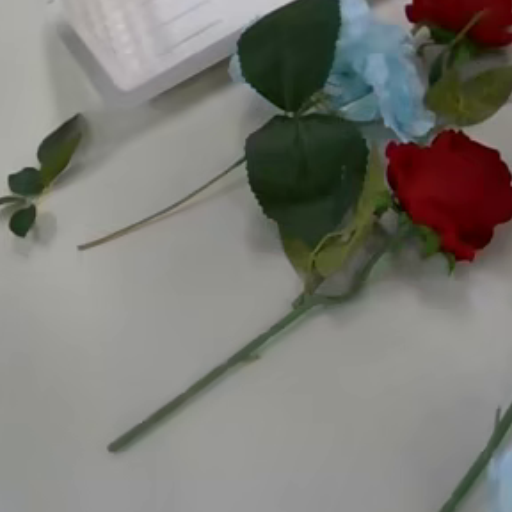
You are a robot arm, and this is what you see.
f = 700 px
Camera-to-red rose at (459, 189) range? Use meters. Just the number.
0.415
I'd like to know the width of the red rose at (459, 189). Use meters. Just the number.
0.072
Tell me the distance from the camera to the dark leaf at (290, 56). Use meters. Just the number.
0.462
